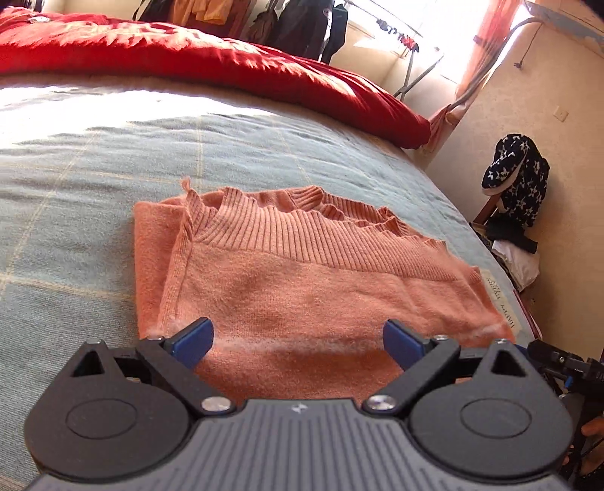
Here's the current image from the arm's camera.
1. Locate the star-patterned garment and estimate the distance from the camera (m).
(516, 174), 0.97 metres
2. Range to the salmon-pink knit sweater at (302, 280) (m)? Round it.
0.23 metres.
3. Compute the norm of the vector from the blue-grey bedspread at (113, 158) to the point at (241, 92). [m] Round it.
0.47 metres.
